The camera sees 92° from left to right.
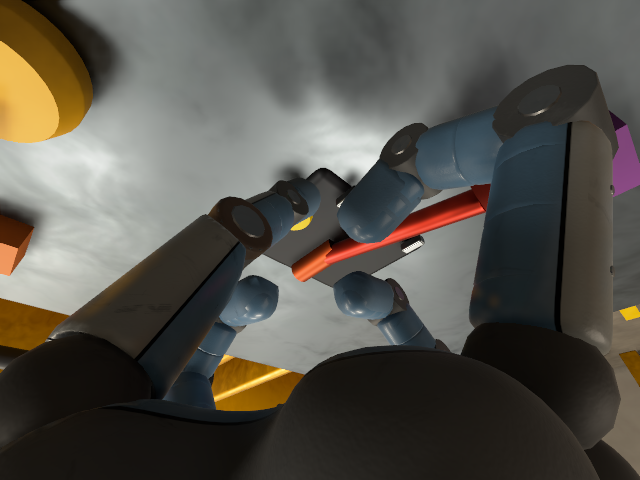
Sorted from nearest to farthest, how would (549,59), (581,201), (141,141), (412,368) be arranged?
(412,368)
(581,201)
(549,59)
(141,141)

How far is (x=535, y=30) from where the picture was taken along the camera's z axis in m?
0.152

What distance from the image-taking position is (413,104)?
180 mm

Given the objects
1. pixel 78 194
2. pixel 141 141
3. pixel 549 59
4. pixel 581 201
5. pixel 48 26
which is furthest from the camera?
pixel 78 194

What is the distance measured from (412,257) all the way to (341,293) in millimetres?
169

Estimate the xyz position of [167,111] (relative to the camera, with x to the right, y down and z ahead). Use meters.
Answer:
(-0.088, -0.074, 0.179)

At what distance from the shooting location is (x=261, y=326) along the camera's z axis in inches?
15.83

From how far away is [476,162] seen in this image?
86mm

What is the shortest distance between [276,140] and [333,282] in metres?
0.166

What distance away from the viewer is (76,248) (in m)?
0.271

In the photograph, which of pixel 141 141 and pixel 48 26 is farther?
pixel 141 141

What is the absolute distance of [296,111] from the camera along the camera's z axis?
0.594ft

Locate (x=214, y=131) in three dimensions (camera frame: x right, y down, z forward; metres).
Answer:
(-0.064, -0.066, 0.189)

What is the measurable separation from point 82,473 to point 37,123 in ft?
0.586

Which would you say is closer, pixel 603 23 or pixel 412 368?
pixel 412 368

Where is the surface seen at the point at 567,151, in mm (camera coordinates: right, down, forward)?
(51, -18, 63)

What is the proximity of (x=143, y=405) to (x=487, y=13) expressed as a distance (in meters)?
0.197

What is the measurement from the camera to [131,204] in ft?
0.766

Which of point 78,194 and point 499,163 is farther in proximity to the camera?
point 78,194

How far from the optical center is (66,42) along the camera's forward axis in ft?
0.475

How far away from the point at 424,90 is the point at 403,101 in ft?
0.040

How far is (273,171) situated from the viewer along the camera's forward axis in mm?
213

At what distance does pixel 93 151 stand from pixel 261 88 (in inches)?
4.68
